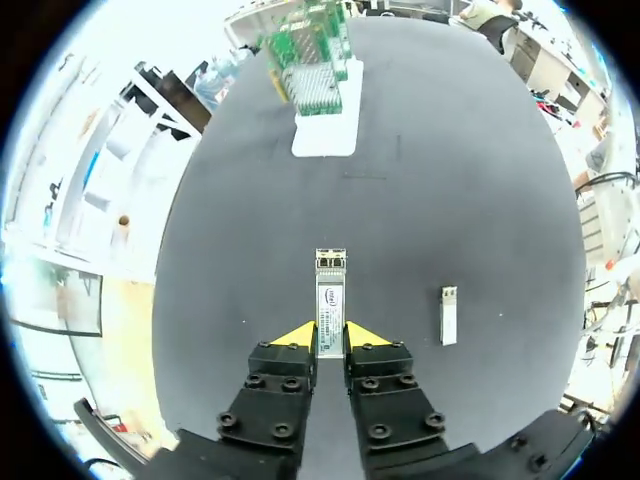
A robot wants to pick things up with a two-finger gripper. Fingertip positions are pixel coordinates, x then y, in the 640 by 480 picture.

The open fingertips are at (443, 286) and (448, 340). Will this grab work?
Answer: No

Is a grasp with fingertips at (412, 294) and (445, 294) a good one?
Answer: No

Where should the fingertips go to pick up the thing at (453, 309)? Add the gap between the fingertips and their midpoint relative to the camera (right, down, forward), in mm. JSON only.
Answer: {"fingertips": [[429, 319], [462, 312]], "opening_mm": 37, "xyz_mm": [112, 69, 172]}

